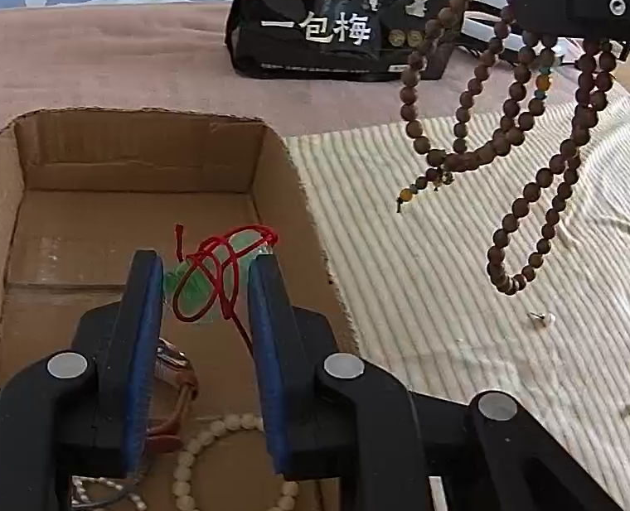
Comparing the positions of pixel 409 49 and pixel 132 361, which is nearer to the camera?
pixel 132 361

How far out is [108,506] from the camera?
0.19 meters

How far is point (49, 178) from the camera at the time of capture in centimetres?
29.0

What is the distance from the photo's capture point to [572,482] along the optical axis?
65mm

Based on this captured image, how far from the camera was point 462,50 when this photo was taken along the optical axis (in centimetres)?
58.6

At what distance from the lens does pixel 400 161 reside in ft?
1.33

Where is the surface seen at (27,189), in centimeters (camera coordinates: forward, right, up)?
(28.9, -18.2, 3.7)

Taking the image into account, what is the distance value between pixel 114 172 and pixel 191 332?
0.386ft

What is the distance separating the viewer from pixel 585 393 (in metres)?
0.29

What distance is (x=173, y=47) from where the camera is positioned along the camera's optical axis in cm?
46.4

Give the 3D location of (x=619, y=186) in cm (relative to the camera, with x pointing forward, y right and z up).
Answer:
(45.1, 31.2, 4.8)

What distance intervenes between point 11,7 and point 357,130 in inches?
16.43

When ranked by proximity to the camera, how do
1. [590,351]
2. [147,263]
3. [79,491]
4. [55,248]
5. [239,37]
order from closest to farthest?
[147,263] < [79,491] < [55,248] < [590,351] < [239,37]

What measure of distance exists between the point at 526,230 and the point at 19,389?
15.03 inches

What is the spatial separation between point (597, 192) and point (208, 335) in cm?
37.7

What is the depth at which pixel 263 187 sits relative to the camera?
12.37 inches

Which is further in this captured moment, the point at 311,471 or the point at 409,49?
the point at 409,49

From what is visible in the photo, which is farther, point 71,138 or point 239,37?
point 239,37

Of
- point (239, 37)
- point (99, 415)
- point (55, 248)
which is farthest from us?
point (239, 37)

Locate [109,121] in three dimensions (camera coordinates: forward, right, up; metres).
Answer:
(0.277, -0.120, 0.078)

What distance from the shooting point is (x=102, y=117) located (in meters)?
0.27

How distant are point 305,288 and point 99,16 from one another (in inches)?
16.42

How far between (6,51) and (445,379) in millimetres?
472
